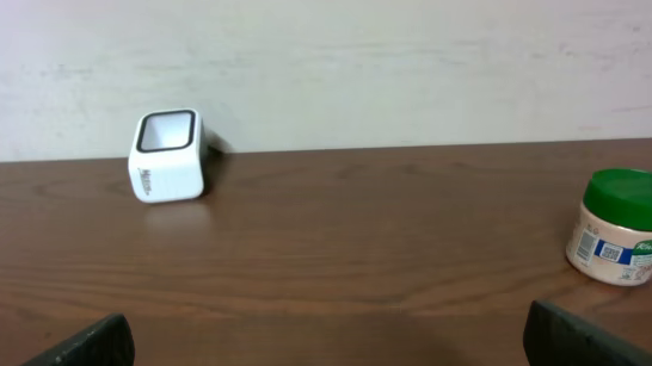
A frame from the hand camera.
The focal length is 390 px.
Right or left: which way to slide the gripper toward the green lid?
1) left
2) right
2
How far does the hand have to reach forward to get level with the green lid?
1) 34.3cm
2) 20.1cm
2
